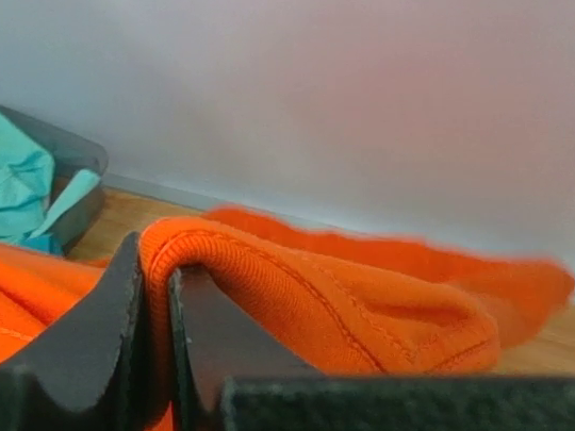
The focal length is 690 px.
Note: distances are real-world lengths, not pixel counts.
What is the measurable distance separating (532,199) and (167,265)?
64.1cm

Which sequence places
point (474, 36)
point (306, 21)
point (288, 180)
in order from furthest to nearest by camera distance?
point (288, 180)
point (306, 21)
point (474, 36)

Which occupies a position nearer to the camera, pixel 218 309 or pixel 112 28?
pixel 218 309

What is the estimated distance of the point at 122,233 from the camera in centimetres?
88.8

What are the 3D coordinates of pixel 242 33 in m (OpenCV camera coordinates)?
(-0.046, -0.182, 0.675)

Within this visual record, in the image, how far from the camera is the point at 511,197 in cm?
71.5

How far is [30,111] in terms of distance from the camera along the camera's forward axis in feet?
3.08

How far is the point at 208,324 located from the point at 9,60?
0.88 meters

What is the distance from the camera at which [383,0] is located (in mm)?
588

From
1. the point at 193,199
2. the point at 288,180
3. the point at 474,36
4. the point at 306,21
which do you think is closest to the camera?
the point at 474,36

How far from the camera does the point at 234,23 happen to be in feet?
2.19

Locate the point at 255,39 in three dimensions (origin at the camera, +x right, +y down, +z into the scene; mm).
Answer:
(-33, -175, 677)

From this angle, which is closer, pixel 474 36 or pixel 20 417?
pixel 20 417

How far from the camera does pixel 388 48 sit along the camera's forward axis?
626 millimetres

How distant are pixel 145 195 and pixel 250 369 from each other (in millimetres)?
916

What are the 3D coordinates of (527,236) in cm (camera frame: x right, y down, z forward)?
(23.7, 1.9, 75.0)

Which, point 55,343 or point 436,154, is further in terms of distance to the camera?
point 436,154

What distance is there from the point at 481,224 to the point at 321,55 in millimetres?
252

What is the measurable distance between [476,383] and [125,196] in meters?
0.92

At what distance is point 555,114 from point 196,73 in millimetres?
354

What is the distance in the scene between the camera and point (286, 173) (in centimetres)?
82.4

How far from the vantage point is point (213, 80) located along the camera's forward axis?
743 millimetres

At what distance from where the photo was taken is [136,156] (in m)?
0.92
